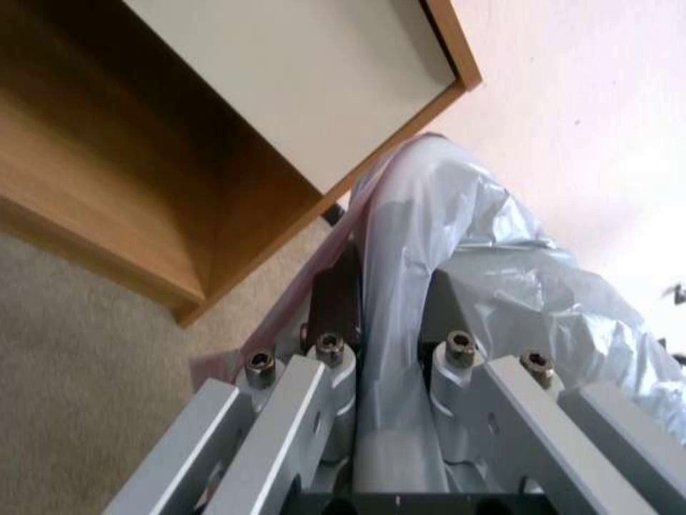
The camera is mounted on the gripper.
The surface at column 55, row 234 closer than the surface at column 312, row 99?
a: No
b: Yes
a
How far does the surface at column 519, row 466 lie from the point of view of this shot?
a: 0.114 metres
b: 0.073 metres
b
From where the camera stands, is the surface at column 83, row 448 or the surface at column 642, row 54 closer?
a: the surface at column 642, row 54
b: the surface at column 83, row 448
b
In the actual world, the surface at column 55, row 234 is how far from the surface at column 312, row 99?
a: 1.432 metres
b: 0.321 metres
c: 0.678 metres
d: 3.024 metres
b
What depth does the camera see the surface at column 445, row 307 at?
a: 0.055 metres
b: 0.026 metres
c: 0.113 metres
c
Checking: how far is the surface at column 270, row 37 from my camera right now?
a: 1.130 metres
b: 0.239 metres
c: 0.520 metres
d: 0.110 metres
b
